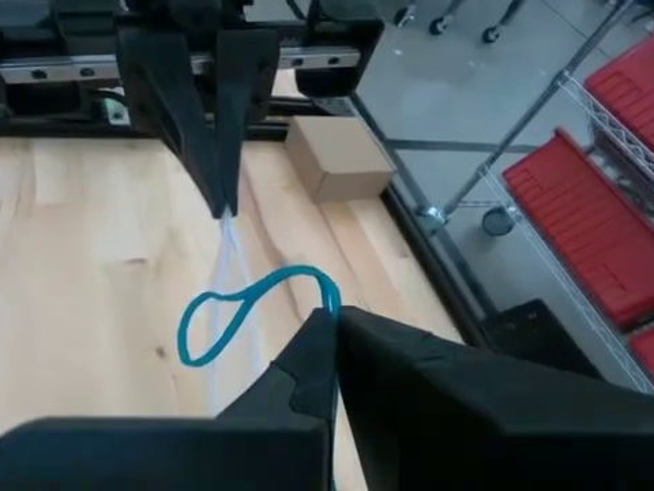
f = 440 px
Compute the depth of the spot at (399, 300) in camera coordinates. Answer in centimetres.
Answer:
about 50.8 cm
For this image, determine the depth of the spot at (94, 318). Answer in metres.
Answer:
about 0.360 m
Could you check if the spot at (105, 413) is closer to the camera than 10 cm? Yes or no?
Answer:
no
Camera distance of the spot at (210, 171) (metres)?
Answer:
about 0.185 m
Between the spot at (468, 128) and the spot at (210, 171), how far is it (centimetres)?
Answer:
about 253.3 cm
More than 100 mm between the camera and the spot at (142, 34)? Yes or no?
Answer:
yes
